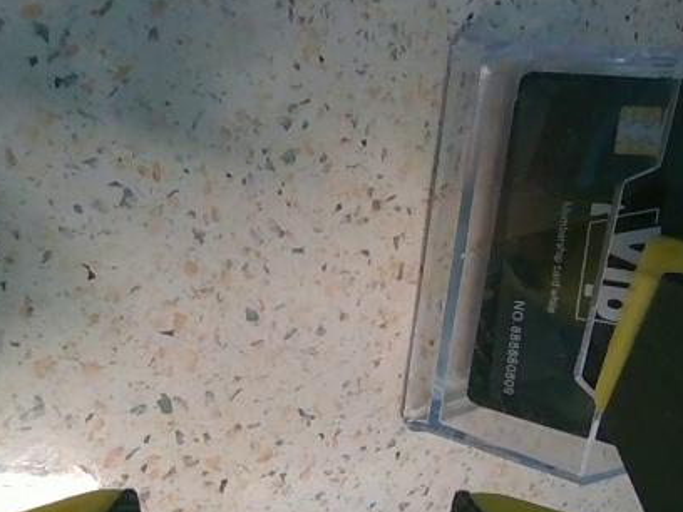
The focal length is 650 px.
In the real scene, the spot at [663, 258] and the spot at [302, 260] are separated by 7 centimetres, point to point.
In the real scene, the spot at [139, 149] and the spot at [278, 283] are separated by 4 centimetres, point to point.
In the real scene, the spot at [136, 462] and the spot at [315, 168] are separated by 7 centimetres, point to point.
The spot at [139, 149] appears at a camera distance of 12 centimetres.
The camera is separated from the spot at [663, 258] by 14 centimetres.
